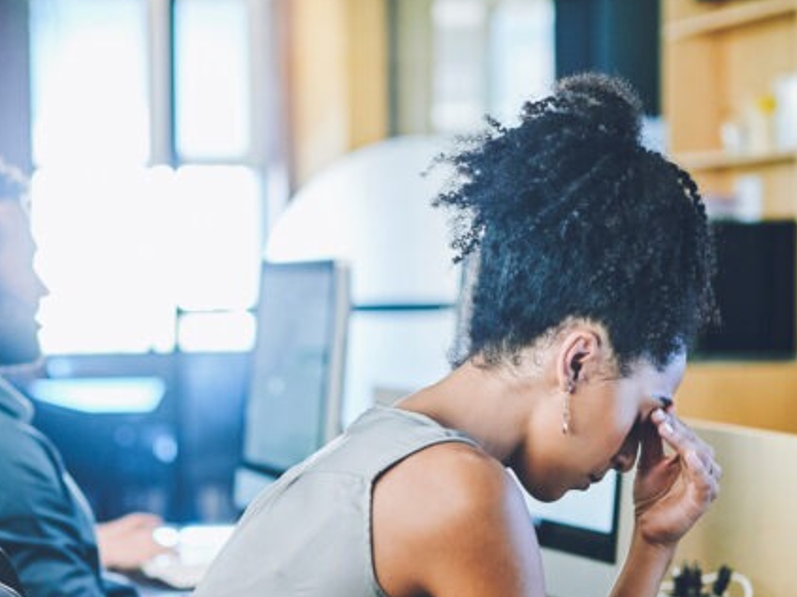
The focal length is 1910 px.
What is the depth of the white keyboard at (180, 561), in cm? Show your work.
Edge pixels: (138, 570), (233, 526)
Actual size ≈ 18.6 cm
Size in pixels = √((233 − 138)² + (570 − 526)²) = 105 px
Depth = focal length × actual size / size in pixels = 1910 × 18.6 / 105 = 338.3 cm
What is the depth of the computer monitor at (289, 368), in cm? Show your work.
Edge pixels: (294, 261), (276, 478)
Actual size ≈ 38.1 cm
Size in pixels = √((294 − 276)² + (478 − 261)²) = 218 px
Depth = focal length × actual size / size in pixels = 1910 × 38.1 / 218 = 333.8 cm
